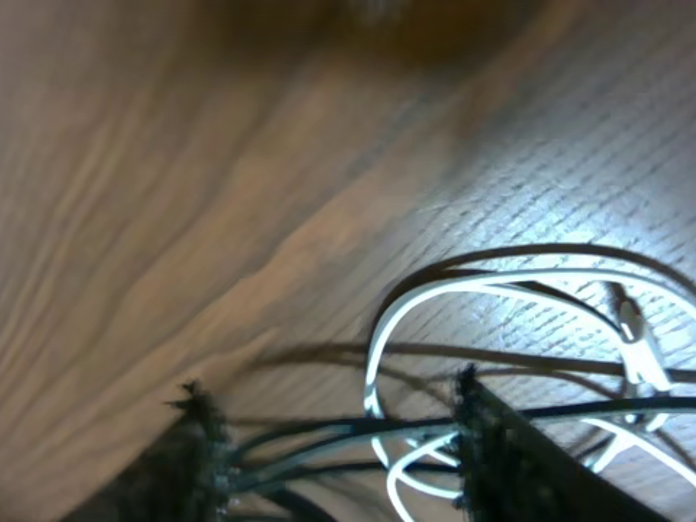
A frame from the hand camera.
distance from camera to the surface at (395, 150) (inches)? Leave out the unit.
5.0
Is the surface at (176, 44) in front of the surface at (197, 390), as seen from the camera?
yes
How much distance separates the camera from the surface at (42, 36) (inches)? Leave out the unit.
5.3
